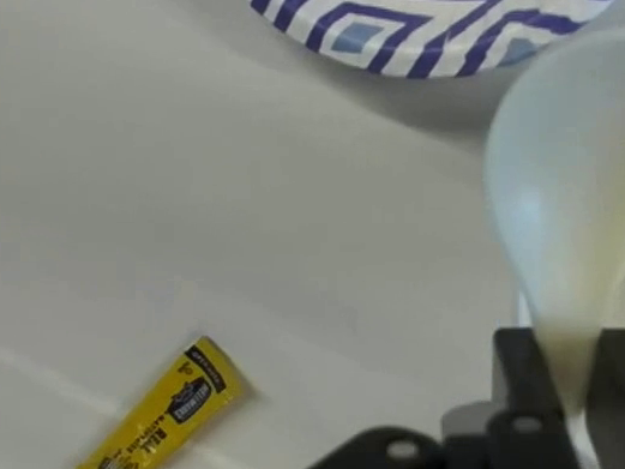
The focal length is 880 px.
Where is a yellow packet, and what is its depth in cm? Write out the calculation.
Location: (198, 386)
Endpoints: (137, 405), (178, 447)
Apparent size = √((178 − 137)² + (447 − 405)²) = 59 px
Physical size ≈ 2.5 cm
Depth = focal length × physical size ÷ apparent size = 880 × 2.5 ÷ 59 = 37.3 cm
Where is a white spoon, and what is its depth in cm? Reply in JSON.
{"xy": [593, 128], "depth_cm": 14.7}
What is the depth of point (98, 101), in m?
0.324
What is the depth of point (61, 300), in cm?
36.6
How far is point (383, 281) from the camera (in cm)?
32.4
